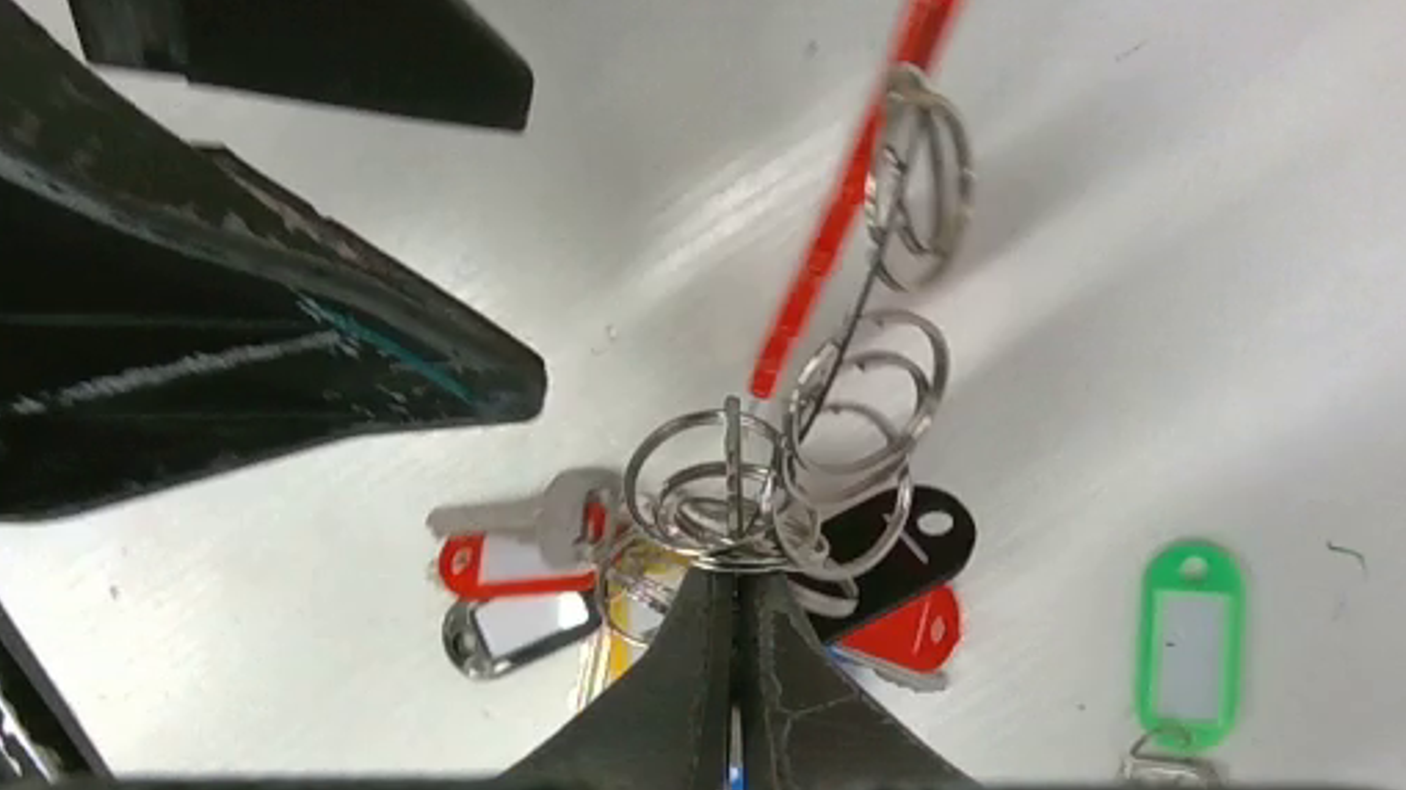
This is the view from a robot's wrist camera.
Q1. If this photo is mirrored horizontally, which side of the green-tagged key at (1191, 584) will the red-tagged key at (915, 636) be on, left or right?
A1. right

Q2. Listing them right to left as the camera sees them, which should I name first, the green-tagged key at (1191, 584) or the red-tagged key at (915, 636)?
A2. the green-tagged key

